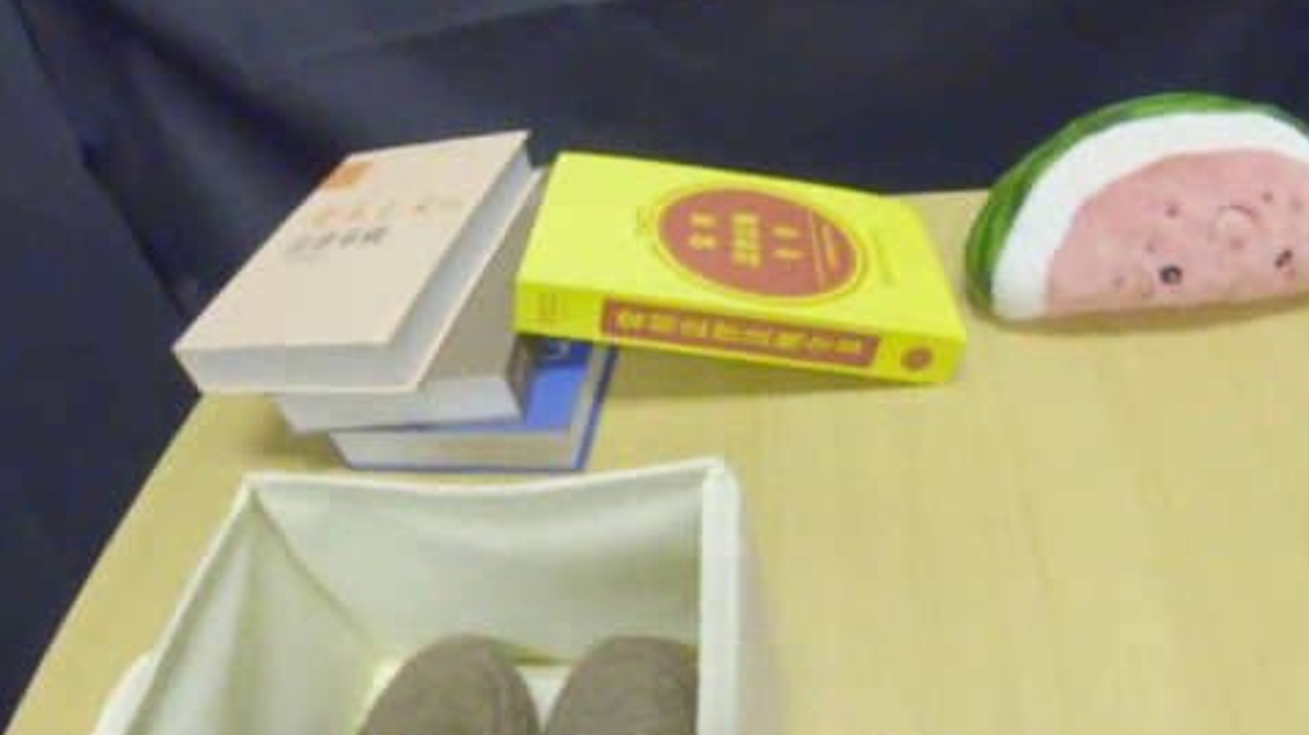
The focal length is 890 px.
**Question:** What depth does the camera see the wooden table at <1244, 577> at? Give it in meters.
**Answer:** ~0.359 meters

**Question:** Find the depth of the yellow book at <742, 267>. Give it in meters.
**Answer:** ~0.532 meters

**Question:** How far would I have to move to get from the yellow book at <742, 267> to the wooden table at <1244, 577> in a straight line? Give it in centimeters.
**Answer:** ~35.2 centimeters

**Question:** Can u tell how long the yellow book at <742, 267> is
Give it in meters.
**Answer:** ~0.268 meters

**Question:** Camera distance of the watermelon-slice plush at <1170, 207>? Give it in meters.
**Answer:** ~0.473 meters

